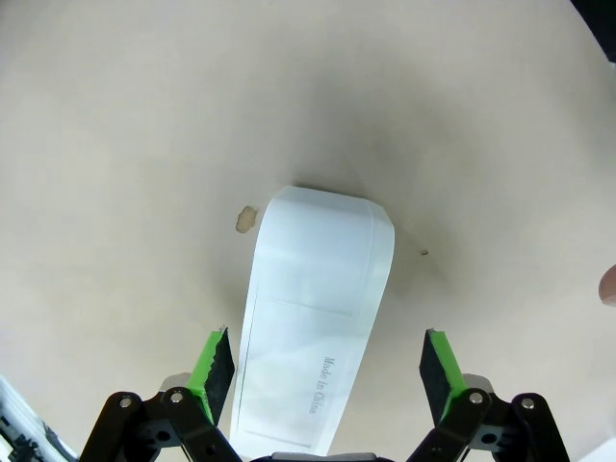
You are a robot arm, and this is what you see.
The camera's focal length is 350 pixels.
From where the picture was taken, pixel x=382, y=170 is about 17.2 centimeters away.
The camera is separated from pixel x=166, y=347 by 21.7 centimeters.
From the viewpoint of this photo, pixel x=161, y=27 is 16.0 centimeters away.
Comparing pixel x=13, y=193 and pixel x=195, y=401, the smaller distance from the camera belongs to pixel x=195, y=401.
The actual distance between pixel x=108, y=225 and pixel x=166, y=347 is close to 9.0 centimeters.
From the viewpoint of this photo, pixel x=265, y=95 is 16.7 centimeters away.
